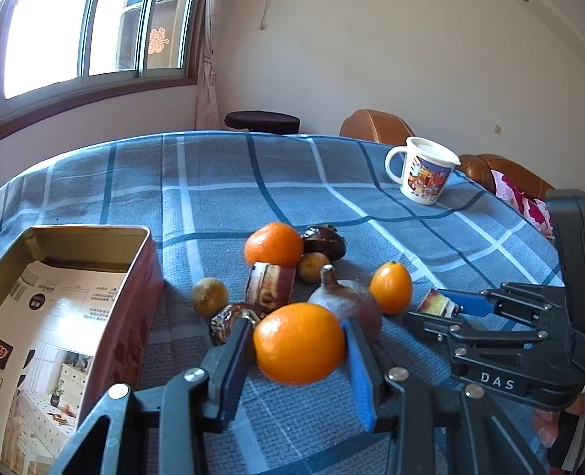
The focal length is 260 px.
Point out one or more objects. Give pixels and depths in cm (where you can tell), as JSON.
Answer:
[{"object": "tin box", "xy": [64, 308]}, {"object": "checked tablecloth", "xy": [236, 188], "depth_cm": 33.3}]

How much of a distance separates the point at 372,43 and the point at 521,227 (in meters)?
2.289

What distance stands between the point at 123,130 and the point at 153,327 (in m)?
1.578

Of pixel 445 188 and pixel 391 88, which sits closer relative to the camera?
pixel 445 188

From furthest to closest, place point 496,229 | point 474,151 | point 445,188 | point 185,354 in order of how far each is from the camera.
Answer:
point 474,151
point 445,188
point 496,229
point 185,354

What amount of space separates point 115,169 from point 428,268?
1.320 feet

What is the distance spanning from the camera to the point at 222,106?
2.246 m

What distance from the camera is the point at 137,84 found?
3.954 feet

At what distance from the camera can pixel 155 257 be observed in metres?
0.170

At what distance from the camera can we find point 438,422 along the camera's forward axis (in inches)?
2.21

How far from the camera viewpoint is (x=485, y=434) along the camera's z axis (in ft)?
0.129

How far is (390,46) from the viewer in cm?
177.5

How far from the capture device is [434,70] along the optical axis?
1.810 m

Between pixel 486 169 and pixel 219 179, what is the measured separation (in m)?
2.526

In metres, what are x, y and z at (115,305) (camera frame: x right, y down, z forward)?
(-0.092, 0.033, 0.110)

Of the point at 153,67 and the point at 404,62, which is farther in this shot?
the point at 404,62

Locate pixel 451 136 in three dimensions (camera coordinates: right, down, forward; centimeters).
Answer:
(156.6, -103.6, 213.1)

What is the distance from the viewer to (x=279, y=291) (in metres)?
0.167
